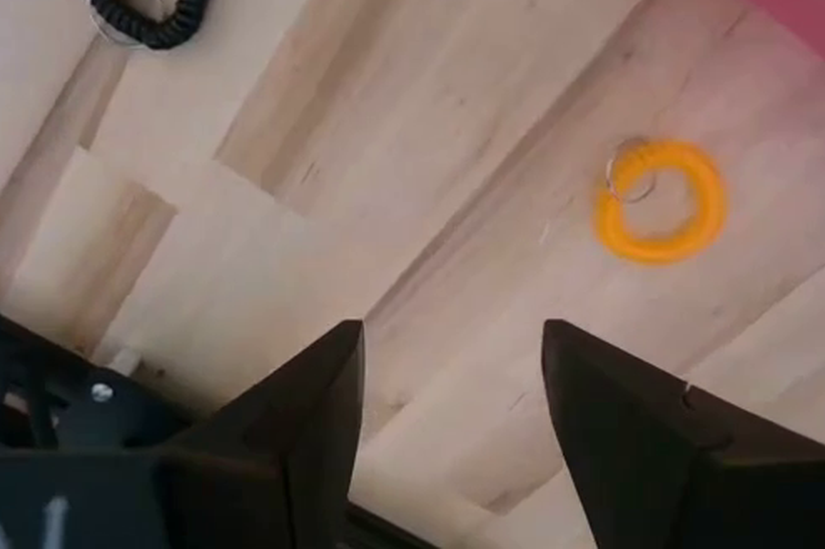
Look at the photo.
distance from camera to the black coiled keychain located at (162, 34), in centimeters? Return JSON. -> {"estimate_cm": 19.0}
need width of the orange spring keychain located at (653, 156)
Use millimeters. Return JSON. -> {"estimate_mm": 50}
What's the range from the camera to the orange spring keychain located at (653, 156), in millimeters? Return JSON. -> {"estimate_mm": 207}
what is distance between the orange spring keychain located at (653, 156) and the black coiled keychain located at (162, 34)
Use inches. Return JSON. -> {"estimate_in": 7.3}
